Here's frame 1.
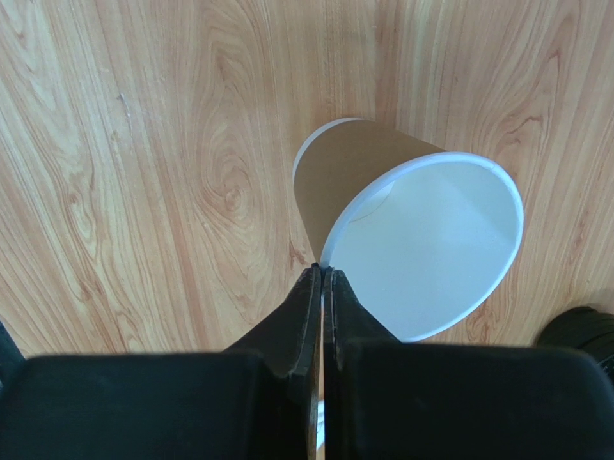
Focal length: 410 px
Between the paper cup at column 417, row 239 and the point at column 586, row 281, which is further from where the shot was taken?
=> point at column 586, row 281
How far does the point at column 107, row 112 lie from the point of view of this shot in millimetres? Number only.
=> 224
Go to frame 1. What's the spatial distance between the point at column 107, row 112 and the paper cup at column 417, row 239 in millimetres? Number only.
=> 176
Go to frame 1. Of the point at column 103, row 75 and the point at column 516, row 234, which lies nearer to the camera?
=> point at column 516, row 234
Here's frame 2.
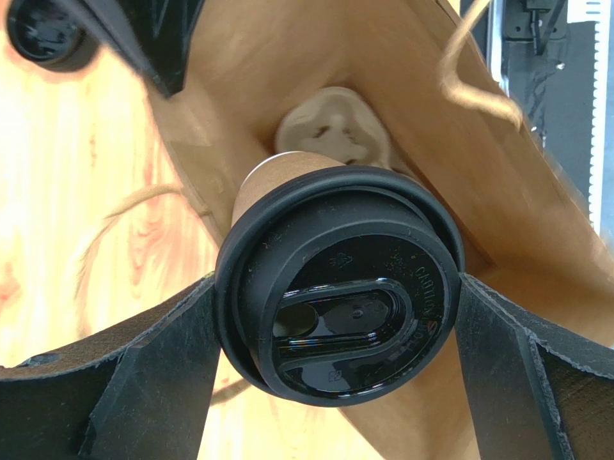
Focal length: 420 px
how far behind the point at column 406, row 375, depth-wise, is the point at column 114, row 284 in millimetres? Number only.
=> 399
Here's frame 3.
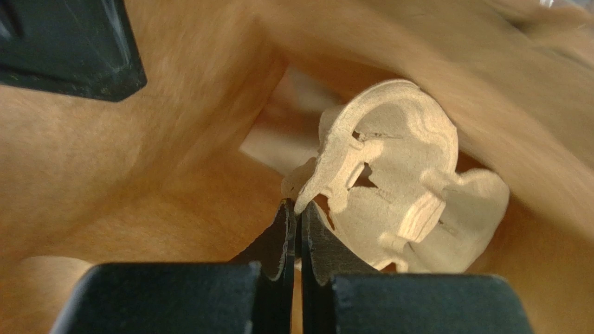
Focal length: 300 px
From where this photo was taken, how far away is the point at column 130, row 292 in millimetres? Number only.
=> 31
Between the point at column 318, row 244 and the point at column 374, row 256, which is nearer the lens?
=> point at column 318, row 244
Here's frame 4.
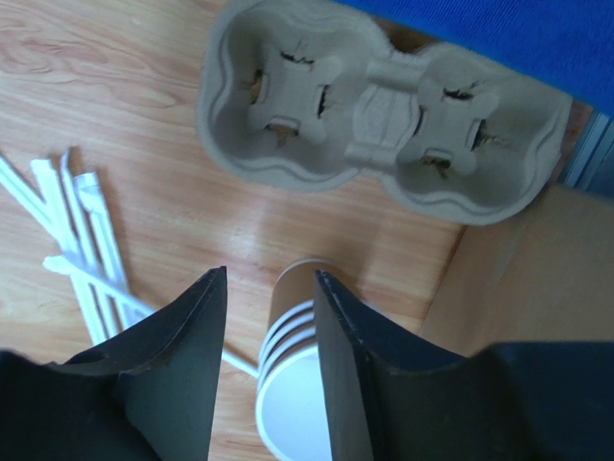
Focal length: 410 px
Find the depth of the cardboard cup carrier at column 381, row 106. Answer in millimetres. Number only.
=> 238
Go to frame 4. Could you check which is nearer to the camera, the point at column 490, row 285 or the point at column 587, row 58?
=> point at column 587, row 58
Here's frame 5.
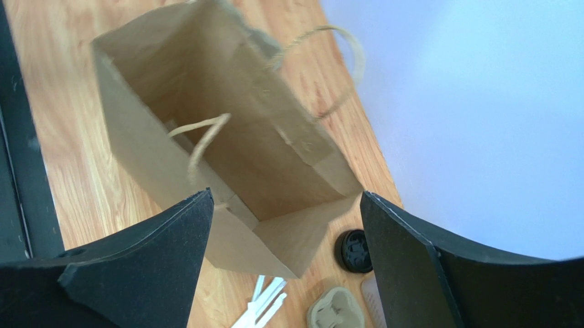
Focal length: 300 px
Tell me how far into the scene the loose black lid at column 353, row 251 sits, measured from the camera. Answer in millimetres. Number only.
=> 617
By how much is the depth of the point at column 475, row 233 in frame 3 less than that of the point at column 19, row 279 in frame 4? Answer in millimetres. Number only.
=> 136
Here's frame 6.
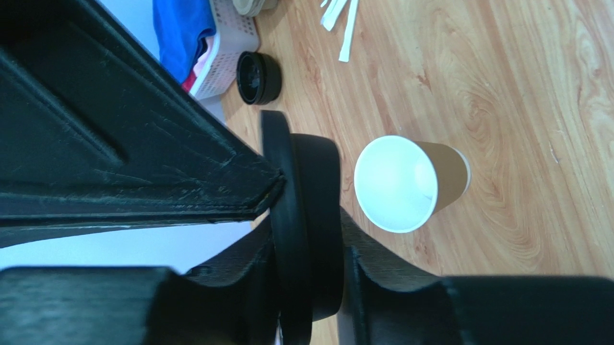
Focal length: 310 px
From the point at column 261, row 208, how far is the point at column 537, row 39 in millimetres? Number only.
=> 296
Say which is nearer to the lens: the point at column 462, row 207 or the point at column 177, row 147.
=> point at column 177, row 147
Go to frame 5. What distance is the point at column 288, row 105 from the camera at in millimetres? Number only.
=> 316
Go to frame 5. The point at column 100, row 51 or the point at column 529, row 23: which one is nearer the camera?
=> point at column 100, row 51
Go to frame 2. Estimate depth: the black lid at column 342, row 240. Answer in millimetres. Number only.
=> 116
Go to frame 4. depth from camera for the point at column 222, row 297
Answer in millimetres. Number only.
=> 131
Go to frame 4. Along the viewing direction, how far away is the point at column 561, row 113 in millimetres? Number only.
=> 249
